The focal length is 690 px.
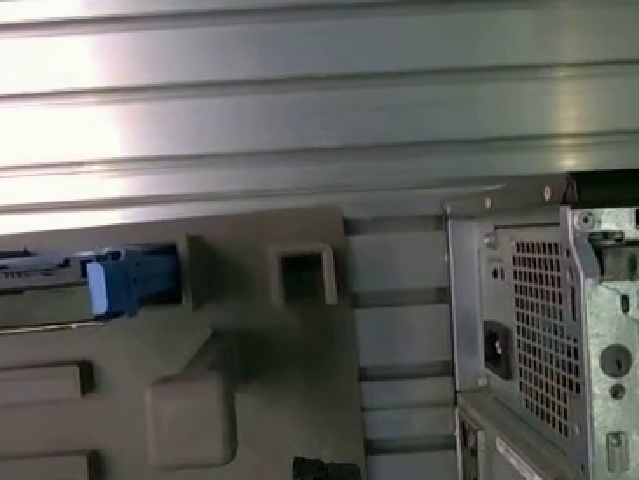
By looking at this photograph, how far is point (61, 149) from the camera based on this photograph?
14.58 inches

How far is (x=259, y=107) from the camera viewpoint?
375 mm

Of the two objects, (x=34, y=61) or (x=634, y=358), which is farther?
(x=34, y=61)

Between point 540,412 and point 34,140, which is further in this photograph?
point 34,140

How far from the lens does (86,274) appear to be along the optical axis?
0.720ft

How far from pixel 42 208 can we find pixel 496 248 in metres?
0.240

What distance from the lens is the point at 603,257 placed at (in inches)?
8.27

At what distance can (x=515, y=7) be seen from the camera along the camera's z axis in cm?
38.2

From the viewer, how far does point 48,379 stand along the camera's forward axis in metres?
0.354

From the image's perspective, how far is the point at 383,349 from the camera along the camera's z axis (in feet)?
1.240

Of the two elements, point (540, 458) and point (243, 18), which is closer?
point (540, 458)

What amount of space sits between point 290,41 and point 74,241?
16.0cm

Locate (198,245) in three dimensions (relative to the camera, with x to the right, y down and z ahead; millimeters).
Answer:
(-64, 3, 363)

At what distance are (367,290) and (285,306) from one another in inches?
1.80

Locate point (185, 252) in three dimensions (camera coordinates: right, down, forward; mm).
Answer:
(-64, 6, 330)

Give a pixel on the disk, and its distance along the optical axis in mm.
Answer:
[6, 290], 219 mm

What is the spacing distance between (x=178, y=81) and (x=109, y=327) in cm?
13.8

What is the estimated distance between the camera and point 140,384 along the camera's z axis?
14.40 inches
